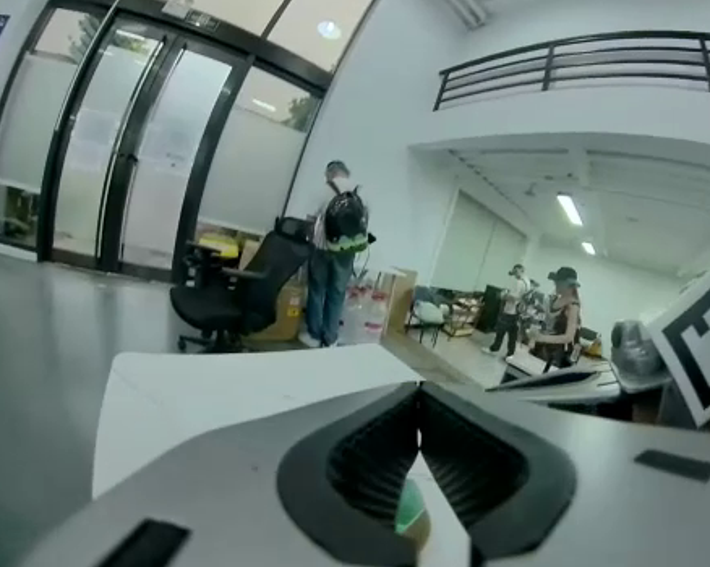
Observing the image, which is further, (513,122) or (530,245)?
(530,245)

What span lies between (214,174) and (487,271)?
4.89 meters

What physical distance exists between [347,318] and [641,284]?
5.83 metres

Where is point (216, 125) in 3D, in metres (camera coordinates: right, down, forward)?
(-1.479, -1.529, 2.142)

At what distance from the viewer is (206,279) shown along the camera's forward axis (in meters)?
1.64

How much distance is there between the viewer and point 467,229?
395.7 centimetres

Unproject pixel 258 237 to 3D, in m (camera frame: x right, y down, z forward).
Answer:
(-1.098, -0.503, 2.759)

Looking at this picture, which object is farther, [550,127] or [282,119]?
[282,119]

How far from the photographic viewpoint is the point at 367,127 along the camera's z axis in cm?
259.7

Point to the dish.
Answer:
(407, 506)

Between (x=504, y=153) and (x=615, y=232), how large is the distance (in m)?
2.93

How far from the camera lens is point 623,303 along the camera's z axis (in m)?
3.19

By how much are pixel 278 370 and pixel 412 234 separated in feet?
10.19

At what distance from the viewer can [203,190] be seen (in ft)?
7.60

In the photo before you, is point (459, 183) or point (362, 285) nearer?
point (362, 285)

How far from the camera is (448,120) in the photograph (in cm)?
227.5

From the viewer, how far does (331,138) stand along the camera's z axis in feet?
8.23

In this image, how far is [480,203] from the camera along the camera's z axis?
391.3 cm
